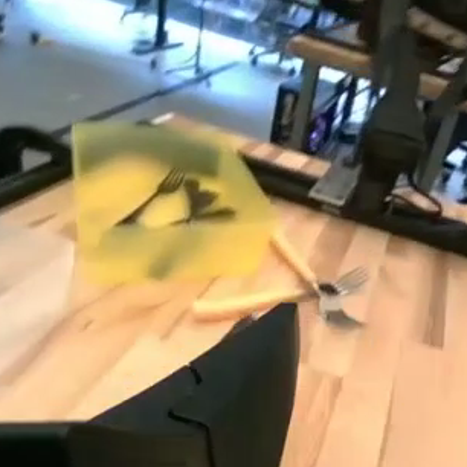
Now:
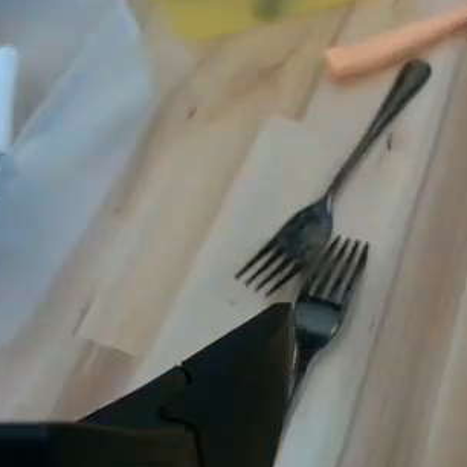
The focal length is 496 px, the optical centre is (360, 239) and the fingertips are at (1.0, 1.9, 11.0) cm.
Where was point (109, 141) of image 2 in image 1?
[23, 332]
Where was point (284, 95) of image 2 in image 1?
[156, 324]
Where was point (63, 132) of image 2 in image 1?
out of view
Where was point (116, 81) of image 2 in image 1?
[46, 294]
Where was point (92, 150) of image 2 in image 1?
[11, 334]
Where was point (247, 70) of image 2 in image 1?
[134, 306]
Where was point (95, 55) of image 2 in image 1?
[43, 275]
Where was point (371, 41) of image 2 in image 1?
[224, 301]
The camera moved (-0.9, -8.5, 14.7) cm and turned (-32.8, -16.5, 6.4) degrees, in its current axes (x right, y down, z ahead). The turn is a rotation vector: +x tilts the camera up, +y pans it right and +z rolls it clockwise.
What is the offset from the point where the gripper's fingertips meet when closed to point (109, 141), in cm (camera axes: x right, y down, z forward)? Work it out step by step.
In image 1: (23, 332)
Lens distortion: small
With the camera's turn undone = (23, 332) rotated by (32.8, 16.5, -6.4) degrees = (191, 70)
Disparity in x = 191 - 109 = 82 px
Pixels from centre = 191 - 360 = -169 px
Depth = (focal length * move right - pixels from centre * move ahead) / disparity = (496 * (-0.9) - (-169) * 14.7) / 82 = (-446.4 - (-2484.3)) / 82 = 2037.9 / 82 = 24.9 cm
Right of the camera ~ -12.8 cm
Down from the camera ~ -5.0 cm
From the fingertips = (right, down, depth) - fingertips = (-12.8, -5.0, 24.9) - (1.0, 1.9, 11.0) = (-13.8, -6.9, 13.9) cm
Is that point where the fingertips would close? no
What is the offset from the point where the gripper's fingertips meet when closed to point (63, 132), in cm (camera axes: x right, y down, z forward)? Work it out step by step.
In image 1: out of view, so can't triangulate
Estimated depth ~ 22.6 cm
Right of the camera ~ -13.7 cm
Down from the camera ~ -5.0 cm
From the fingertips = (right, down, depth) - fingertips = (-13.7, -5.0, 22.6) - (1.0, 1.9, 11.0) = (-14.7, -6.9, 11.6) cm
Is that point where the fingertips would close? no
